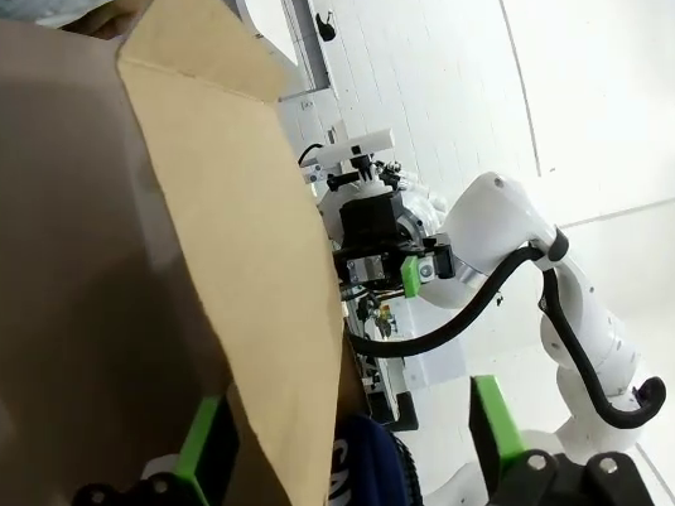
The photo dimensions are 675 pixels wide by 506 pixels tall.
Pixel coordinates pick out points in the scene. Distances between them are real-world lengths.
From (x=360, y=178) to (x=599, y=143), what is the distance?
4.152 meters

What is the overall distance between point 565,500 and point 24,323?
0.178 meters

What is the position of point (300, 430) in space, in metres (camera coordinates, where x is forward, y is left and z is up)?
(0.155, 0.013, -0.064)

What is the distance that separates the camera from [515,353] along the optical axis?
4.127 m

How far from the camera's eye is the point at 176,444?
217 millimetres

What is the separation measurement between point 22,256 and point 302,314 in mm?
122

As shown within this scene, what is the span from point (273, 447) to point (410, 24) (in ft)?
13.297

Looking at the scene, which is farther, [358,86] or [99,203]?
[358,86]

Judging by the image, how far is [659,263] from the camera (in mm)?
3937

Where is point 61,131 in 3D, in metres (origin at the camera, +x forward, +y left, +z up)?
(0.178, 0.127, 0.056)

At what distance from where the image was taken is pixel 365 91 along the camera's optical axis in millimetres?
3778

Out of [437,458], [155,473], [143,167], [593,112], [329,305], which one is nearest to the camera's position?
[155,473]

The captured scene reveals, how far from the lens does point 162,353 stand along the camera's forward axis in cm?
23.3

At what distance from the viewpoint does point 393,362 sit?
2612 millimetres

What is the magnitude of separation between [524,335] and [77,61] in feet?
14.879

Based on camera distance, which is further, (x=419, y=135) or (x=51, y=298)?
(x=419, y=135)

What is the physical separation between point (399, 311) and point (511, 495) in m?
2.726

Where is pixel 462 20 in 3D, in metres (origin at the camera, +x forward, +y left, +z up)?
(3.516, -1.072, 2.023)

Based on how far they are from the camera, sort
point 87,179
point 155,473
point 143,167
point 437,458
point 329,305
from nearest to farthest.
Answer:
point 155,473, point 87,179, point 143,167, point 329,305, point 437,458

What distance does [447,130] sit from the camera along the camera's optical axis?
3846 millimetres

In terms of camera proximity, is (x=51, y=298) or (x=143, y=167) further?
(x=143, y=167)

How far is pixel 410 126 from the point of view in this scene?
386.0 cm

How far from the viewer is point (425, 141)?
3.893 metres
